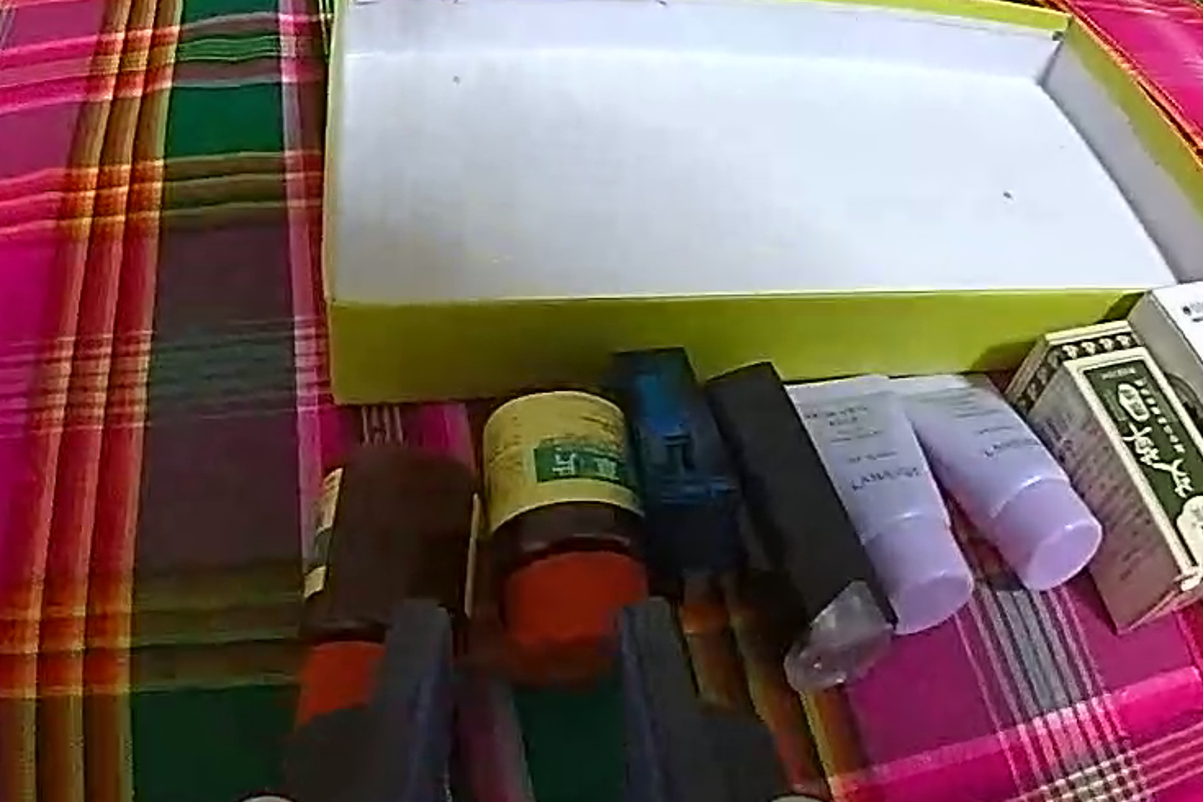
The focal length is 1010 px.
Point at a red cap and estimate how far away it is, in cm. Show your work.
Pixel: (563, 601)
Endpoints: (574, 550), (574, 681)
Span in pixels = 681 − 550 = 131 px
Physical span ≈ 2.5 cm
Depth = focal length × physical span / span in pixels = 1010 × 2.5 / 131 = 19.3 cm
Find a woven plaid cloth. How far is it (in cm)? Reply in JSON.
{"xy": [0, 431], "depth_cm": 21.9}
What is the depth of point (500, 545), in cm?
18.7
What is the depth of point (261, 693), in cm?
18.7
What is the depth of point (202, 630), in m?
0.194
